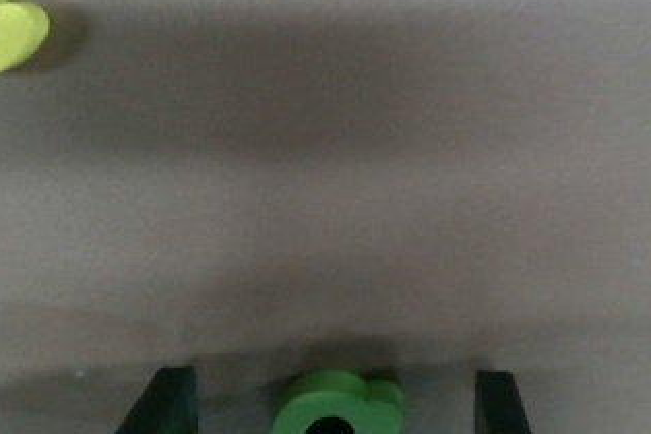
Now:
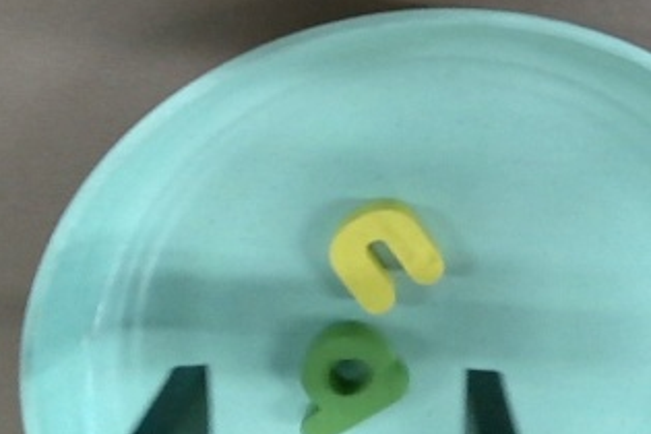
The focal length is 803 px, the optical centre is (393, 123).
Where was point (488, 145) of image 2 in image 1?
out of view
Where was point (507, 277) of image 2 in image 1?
out of view
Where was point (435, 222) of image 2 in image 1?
out of view
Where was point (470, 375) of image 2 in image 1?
on the gripper
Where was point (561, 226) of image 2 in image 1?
out of view
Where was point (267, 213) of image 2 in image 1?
out of view
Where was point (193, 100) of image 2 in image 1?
out of view
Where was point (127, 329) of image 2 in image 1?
out of view
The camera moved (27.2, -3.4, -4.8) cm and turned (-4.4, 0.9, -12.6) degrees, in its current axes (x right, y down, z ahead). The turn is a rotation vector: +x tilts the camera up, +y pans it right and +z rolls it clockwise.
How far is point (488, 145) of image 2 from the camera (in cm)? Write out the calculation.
Same point in image 1: out of view, so can't triangulate
Depth ≈ 19.4 cm
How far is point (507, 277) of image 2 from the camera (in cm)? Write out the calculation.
Same point in image 1: out of view, so can't triangulate
Depth ≈ 20.5 cm
